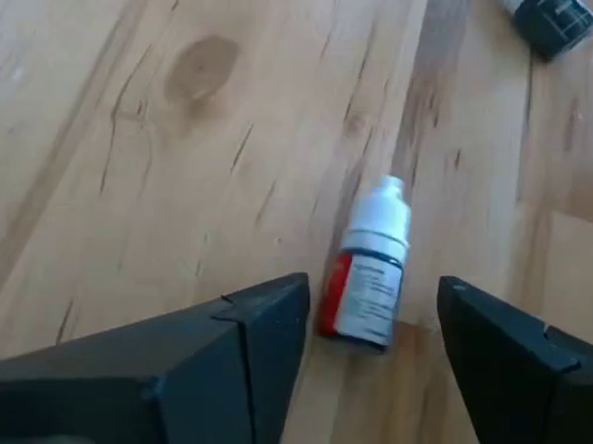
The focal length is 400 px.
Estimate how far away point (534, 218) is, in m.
0.12
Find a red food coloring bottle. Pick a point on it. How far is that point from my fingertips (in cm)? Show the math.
Where the fingertips would meet: at (378, 290), depth ≈ 10.9 cm
Red food coloring bottle: at (367, 283), depth ≈ 9.6 cm
Forward = object depth - fingertip depth = 9.6 - 10.9 = -1.3 cm
Right of the fingertips ≈ -0.4 cm
Down from the fingertips ≈ -0.4 cm
Total distance = √(forward² + right² + down²) = √((-1.3)² + (-0.4)² + (-0.4)²) = 1.4 cm
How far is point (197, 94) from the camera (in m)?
0.11
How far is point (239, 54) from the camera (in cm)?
11.6
